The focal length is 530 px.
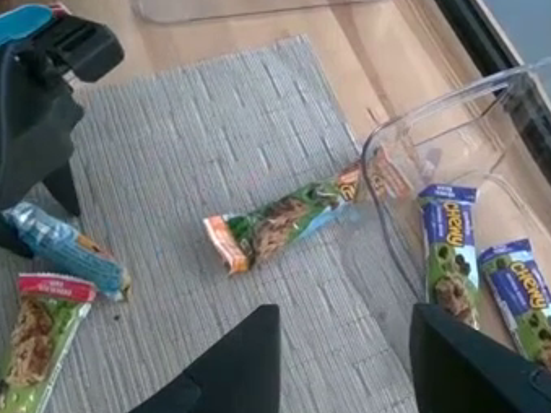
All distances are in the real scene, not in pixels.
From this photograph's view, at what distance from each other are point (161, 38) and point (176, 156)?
108 mm

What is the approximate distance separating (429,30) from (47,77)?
0.329 m

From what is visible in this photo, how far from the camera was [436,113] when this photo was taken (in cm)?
41.5

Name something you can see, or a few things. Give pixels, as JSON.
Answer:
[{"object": "clear bin", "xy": [532, 152]}]

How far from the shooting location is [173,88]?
1.312 ft

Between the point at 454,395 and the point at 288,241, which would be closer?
the point at 454,395

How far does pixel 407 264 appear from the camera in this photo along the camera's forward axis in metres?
0.354

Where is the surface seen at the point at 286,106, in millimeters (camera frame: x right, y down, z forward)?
(9, -75, 404)

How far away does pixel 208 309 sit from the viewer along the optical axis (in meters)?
0.329

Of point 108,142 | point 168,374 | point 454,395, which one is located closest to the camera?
point 454,395

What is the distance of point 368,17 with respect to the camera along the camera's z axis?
0.455 metres

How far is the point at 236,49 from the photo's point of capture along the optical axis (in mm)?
424

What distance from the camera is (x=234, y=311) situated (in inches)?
12.99

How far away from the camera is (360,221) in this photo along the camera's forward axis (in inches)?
14.37

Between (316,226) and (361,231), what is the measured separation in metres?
0.032

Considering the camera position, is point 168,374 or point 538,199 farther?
point 538,199

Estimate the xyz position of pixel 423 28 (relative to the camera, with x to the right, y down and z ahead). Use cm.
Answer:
(12.7, -15.2, 45.6)

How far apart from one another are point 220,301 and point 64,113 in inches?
5.73
